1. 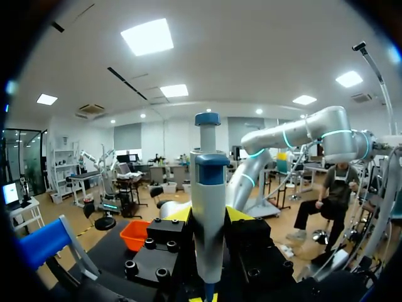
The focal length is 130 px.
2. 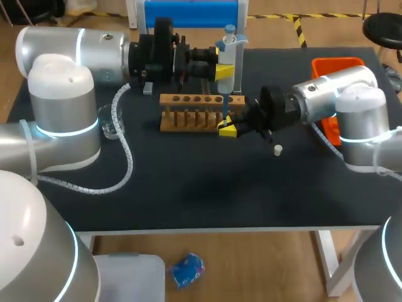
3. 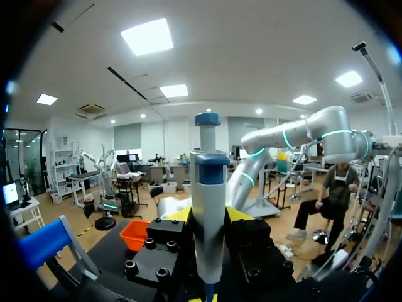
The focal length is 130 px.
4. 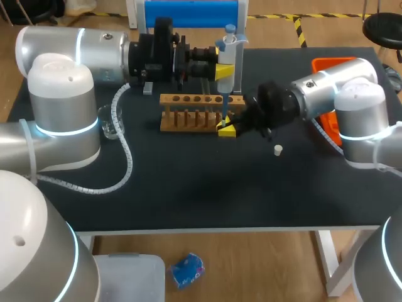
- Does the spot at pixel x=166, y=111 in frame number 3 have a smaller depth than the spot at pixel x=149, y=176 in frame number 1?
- Yes
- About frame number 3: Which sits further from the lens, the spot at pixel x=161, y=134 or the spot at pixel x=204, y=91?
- The spot at pixel x=161, y=134
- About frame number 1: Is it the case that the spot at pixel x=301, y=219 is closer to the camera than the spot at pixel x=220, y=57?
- Yes
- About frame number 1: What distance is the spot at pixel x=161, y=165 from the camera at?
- 3.92 m
